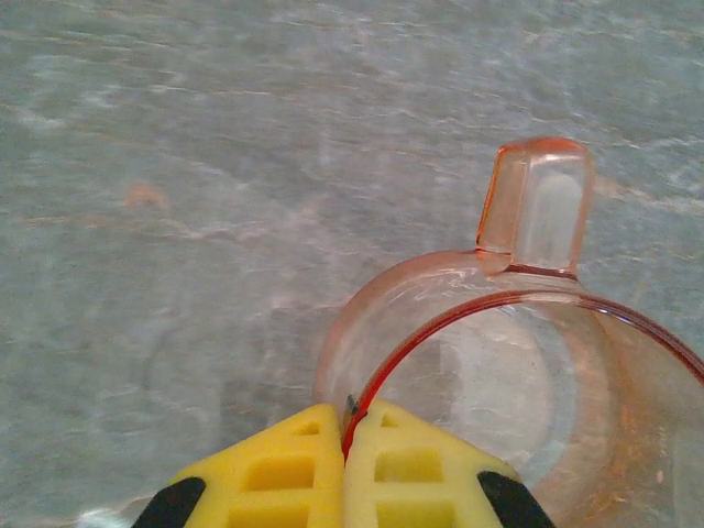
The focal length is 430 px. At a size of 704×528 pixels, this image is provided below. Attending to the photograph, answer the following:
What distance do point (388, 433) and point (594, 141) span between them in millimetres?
234

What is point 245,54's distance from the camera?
21.9cm

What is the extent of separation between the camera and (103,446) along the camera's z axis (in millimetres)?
182

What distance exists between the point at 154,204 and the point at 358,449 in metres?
0.170

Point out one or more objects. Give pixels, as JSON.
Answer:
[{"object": "pink translucent cup", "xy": [528, 363]}]

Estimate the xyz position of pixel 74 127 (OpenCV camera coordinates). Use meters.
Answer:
(-0.128, -0.065, 0.201)

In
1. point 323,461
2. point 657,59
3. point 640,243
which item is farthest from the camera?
point 657,59

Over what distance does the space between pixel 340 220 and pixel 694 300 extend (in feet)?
0.653

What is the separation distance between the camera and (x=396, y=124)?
225mm

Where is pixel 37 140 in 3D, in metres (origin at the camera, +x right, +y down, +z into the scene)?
(-0.142, -0.058, 0.197)

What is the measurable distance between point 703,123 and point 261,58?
0.847ft

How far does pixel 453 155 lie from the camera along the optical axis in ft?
0.745

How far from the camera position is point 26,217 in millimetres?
191

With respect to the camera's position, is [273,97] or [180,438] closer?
[180,438]

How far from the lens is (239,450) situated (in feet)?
0.231

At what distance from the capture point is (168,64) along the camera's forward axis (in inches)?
8.35

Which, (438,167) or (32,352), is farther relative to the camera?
(438,167)

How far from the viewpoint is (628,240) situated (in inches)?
9.23
